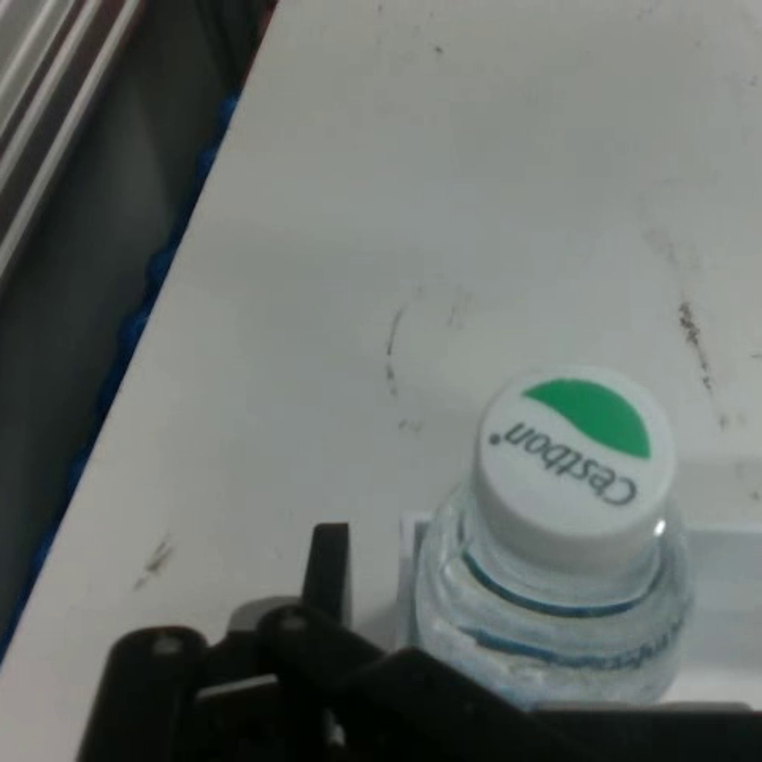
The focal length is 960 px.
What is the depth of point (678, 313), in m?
0.385
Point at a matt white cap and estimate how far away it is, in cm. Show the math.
Location: (577, 459)
Edges: (557, 570), (591, 368)
Size in pixels = sqrt((591 - 557)**2 + (570 - 368)**2) = 205 px
Real size ~ 3.3 cm
Depth = focal length * real size / size in pixels = 960 * 3.3 / 205 = 15.5 cm
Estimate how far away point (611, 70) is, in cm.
45.6
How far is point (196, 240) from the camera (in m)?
0.432
